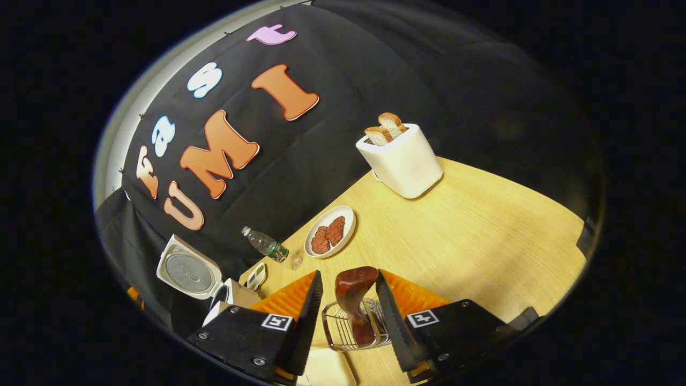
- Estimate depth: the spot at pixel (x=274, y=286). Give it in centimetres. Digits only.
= 49.3
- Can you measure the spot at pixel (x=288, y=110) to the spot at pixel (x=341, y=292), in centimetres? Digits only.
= 68.5
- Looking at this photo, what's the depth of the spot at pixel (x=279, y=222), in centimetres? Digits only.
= 76.6
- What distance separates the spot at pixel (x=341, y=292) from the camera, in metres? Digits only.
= 0.112
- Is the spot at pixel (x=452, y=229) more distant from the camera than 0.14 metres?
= Yes.
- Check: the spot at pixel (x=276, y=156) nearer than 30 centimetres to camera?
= No.
